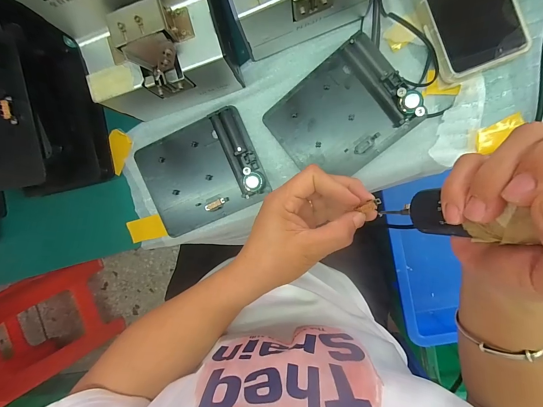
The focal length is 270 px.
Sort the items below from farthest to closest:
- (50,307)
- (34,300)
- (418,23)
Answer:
(50,307) → (34,300) → (418,23)

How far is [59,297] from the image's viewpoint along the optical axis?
118.9 cm

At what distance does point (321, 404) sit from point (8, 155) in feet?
1.35

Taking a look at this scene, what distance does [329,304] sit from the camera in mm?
325

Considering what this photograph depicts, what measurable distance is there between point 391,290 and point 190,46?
1.493ft

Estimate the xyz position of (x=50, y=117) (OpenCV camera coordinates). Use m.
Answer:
(-0.208, -0.081, 0.256)

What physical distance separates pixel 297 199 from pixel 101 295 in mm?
1248

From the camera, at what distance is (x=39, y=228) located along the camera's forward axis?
0.40 m

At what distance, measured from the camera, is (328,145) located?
0.29 m

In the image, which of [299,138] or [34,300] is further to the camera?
[34,300]

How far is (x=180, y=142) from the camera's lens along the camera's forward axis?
0.31 meters

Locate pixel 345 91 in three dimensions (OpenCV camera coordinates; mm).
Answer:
(76, -116, 281)

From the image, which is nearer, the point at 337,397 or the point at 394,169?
the point at 337,397

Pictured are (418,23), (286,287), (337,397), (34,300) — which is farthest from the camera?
(34,300)

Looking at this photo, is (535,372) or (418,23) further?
(418,23)

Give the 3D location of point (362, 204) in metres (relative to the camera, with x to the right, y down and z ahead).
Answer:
(0.078, 0.000, 0.233)

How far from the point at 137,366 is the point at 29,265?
0.30m

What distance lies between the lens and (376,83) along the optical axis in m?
0.27

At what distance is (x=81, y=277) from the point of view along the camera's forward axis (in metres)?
1.03

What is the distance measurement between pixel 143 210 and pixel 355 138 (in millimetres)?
255

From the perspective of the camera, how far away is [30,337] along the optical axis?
1.17 m

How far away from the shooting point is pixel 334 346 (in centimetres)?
23.2

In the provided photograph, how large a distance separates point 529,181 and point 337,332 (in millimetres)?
193
